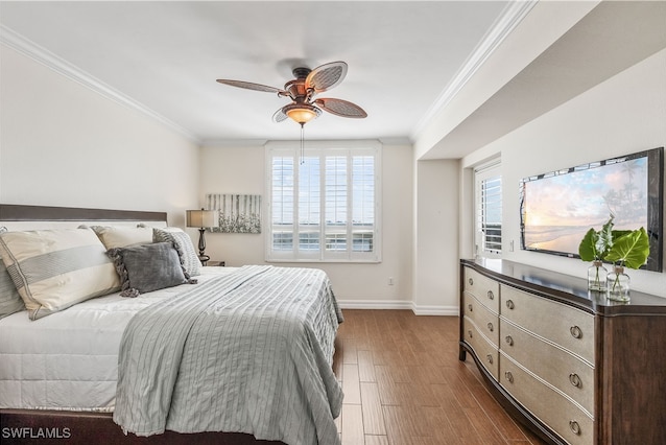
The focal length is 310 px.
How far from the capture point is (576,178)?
6.68ft

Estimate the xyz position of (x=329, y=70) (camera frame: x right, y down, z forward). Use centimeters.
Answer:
(-2, -95, 191)

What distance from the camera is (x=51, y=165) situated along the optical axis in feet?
7.70

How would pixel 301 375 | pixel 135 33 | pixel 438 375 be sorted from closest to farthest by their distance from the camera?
1. pixel 301 375
2. pixel 135 33
3. pixel 438 375

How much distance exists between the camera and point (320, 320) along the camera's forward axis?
2196 mm

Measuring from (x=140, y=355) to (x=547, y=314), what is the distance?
217 cm

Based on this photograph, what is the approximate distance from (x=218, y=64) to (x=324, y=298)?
2067 mm

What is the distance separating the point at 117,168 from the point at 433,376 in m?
3.53

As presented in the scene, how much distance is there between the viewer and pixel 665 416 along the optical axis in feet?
4.45

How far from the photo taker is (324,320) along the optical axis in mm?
2356

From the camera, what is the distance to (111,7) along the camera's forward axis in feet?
5.82

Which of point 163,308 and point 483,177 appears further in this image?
point 483,177

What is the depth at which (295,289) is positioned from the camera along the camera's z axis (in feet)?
7.70

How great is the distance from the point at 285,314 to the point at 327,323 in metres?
0.91

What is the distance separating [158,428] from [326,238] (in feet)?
11.0

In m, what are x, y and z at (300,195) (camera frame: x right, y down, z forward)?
(-0.50, -0.40, 4.69)

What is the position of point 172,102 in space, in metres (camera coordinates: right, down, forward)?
(-1.68, -1.25, 3.22)

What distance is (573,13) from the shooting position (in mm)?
1314

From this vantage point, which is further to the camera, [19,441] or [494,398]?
[494,398]

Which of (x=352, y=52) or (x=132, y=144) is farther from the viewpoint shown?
(x=132, y=144)

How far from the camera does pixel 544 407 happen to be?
1.72 metres

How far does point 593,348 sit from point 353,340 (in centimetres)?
231

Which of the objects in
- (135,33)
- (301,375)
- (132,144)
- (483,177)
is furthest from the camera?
(483,177)
